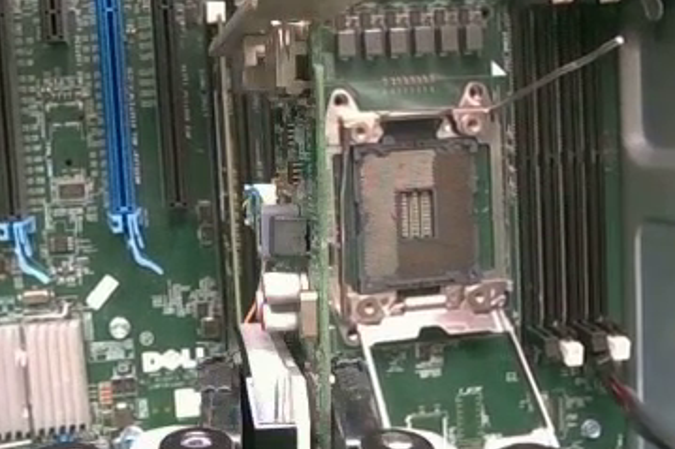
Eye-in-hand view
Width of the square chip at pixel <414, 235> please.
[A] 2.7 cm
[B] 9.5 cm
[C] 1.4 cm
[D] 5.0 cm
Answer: [D]
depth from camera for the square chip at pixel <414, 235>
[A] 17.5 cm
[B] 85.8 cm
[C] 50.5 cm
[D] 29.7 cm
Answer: [D]
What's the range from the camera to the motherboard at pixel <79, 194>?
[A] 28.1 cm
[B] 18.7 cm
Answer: [A]
